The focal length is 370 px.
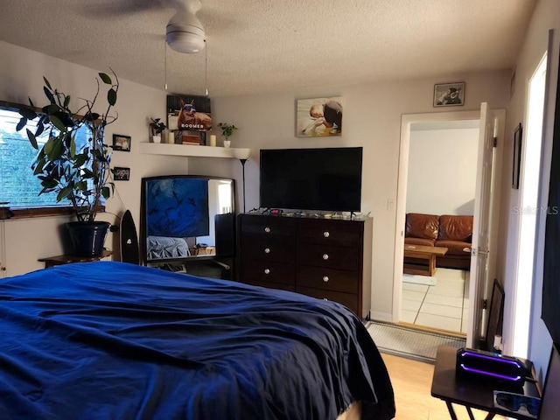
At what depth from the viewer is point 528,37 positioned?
7.33 feet

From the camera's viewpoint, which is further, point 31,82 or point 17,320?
point 31,82

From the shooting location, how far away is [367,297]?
3641 mm

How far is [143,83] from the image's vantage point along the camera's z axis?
12.6 feet

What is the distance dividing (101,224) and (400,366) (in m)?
2.63

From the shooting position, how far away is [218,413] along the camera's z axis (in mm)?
985

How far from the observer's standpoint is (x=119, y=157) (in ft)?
12.0

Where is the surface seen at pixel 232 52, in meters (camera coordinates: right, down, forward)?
(-0.36, -1.20, 2.85)

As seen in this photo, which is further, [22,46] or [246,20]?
[22,46]

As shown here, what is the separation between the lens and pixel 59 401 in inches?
38.1

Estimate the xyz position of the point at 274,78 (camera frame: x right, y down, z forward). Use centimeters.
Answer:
(-5, -125, 355)

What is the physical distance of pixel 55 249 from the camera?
3098 mm

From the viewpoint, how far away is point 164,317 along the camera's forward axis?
1.53 meters

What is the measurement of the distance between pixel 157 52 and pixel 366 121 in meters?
2.01

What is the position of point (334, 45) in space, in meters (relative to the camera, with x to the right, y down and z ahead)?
(0.39, -1.17, 2.66)

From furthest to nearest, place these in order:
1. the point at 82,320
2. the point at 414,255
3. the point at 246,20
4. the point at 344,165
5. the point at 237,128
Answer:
the point at 414,255 > the point at 237,128 > the point at 344,165 > the point at 246,20 > the point at 82,320

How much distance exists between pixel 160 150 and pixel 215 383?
3255 mm

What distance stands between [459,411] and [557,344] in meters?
1.54

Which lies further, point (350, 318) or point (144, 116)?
point (144, 116)

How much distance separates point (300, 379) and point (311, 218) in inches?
92.2

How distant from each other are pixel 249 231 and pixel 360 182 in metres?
1.20

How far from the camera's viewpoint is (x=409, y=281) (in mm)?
5066

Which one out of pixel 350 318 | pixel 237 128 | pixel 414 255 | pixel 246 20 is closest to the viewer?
pixel 350 318
